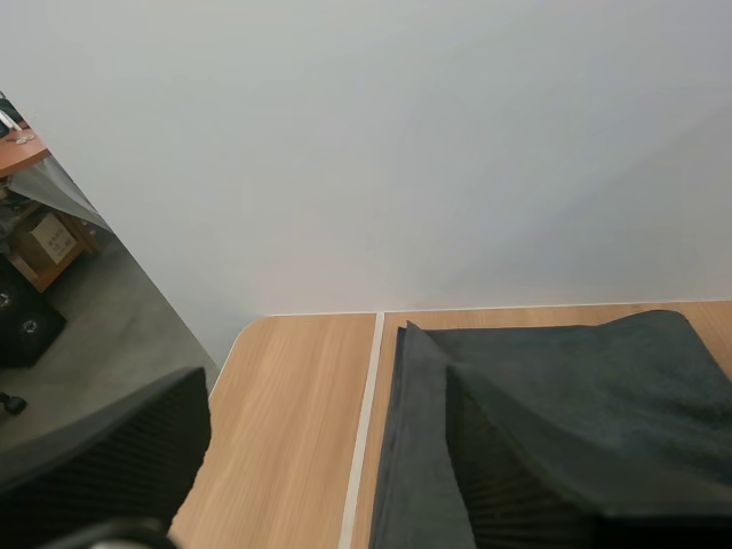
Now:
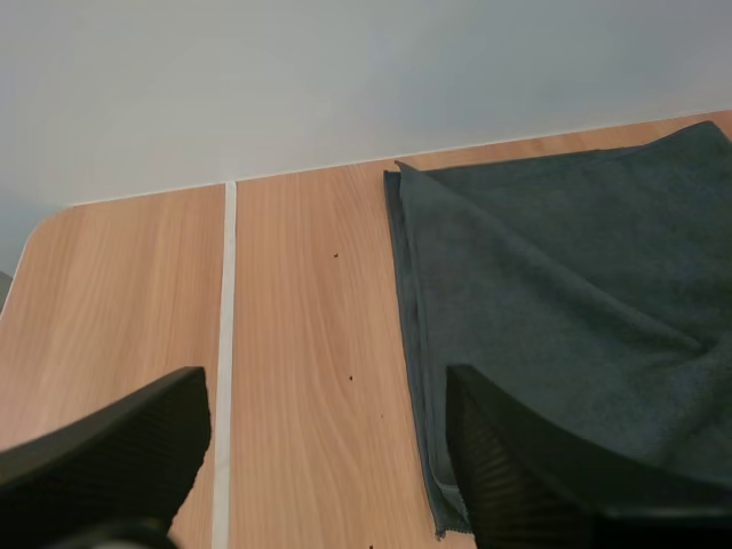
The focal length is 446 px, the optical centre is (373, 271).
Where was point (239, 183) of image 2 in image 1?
[387, 314]
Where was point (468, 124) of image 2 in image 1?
[573, 287]
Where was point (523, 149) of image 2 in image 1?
[624, 311]
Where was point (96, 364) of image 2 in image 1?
[269, 433]
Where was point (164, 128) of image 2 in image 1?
[343, 272]
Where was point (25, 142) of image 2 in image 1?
[256, 274]
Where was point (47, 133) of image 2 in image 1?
[271, 269]
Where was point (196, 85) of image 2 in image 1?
[371, 247]
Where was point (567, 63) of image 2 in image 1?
[659, 248]
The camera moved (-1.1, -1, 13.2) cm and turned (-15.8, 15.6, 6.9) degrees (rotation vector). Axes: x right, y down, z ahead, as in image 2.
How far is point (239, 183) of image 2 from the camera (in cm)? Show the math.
In image 1: (387, 314)
Lens distortion: small
Corrected for the turn = (387, 314) rotated by (15.8, -15.6, -6.9) degrees = (260, 195)
Disparity in x = 260 − 239 = 21 px
Pixels from centre = 260 − 373 = -113 px
Depth = (focal length × move right − pixels from centre × move ahead) / disparity = (446 × (-1.1) − (-113) × 13.2) / 21 = (-490.6 − (-1491.6)) / 21 = 1001 / 21 = 47.7 cm
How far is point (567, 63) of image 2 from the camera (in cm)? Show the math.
In image 1: (659, 248)
Lens distortion: small
Corrected for the turn = (659, 248) rotated by (15.8, -15.6, -6.9) degrees = (510, 104)
Disparity in x = 510 − 567 = -57 px
Pixels from centre = 510 − 373 = 137 px
Depth = (focal length × move right − pixels from centre × move ahead) / disparity = (446 × (-1.1) − 137 × 13.2) / (-57) = (-490.6 − 1808.4) / (-57) = -2299 / (-57) = 40.3 cm
